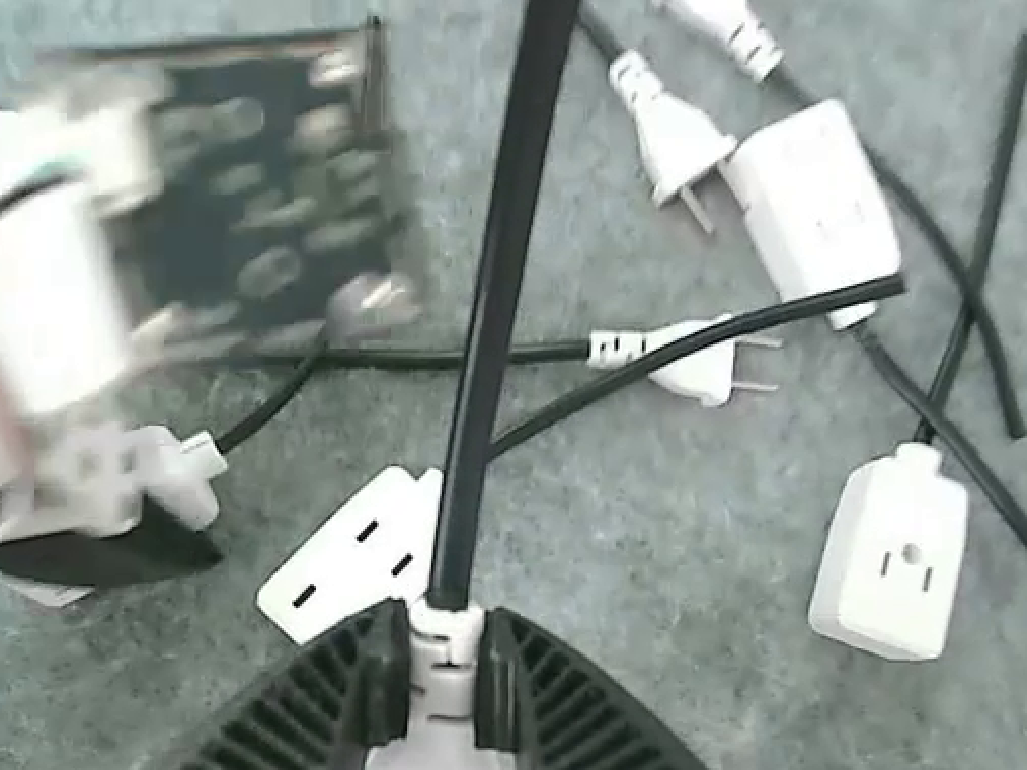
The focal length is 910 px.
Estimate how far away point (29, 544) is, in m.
0.166
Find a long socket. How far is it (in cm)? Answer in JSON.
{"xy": [813, 203], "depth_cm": 24.1}
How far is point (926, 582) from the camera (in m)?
0.239
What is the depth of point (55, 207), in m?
0.099
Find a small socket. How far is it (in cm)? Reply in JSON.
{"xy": [892, 550], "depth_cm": 23.9}
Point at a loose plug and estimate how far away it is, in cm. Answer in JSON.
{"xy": [691, 365], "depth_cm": 24.5}
